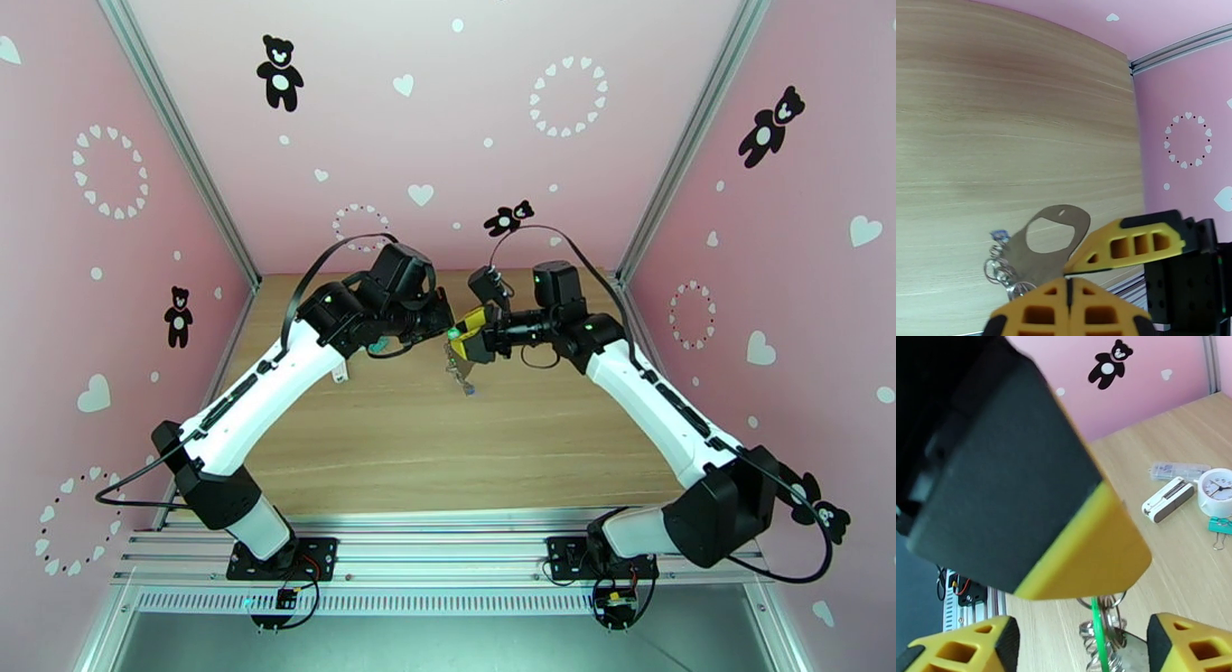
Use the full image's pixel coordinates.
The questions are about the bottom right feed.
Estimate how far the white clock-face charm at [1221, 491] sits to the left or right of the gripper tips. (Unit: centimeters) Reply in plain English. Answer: My estimate is 24.9 centimetres to the right.
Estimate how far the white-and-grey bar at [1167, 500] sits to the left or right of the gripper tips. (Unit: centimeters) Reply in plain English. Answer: My estimate is 15.6 centimetres to the right.
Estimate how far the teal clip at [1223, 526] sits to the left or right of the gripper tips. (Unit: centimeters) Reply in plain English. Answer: My estimate is 23.9 centimetres to the right.
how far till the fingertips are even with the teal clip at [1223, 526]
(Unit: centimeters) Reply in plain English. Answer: I'd say 28.9 centimetres.
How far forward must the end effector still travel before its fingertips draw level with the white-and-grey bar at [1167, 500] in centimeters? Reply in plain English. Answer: Estimated 36.6 centimetres.
